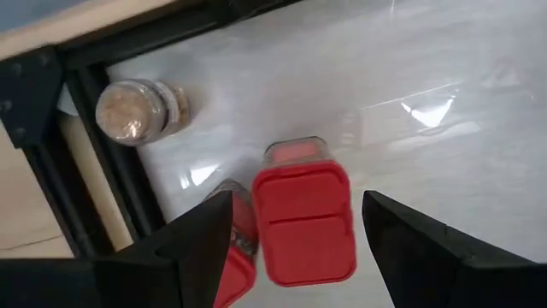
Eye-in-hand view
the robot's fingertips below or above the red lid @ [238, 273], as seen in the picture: above
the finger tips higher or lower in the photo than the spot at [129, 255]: higher
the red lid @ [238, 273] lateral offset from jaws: 3.0 centimetres left
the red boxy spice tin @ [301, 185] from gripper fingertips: 2.5 centimetres
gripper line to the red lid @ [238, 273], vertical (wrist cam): 5.1 centimetres down
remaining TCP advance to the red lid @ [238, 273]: 1.8 centimetres
